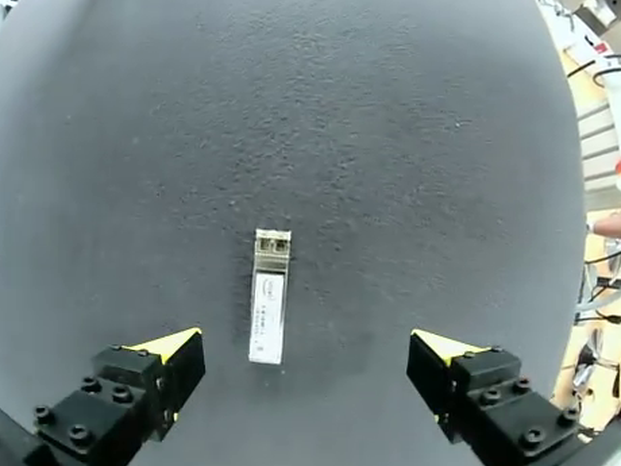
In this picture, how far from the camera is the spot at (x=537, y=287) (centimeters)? 12.3 cm
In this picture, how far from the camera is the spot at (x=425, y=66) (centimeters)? 12.7 cm
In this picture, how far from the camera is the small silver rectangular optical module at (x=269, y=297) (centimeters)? 10.9 cm
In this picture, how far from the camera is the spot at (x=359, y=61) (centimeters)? 12.5 cm
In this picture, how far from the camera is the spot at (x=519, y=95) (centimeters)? 13.1 cm
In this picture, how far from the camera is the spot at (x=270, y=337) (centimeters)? 10.9 cm
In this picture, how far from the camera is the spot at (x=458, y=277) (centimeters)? 12.0 cm
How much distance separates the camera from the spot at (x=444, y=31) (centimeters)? 13.0 cm
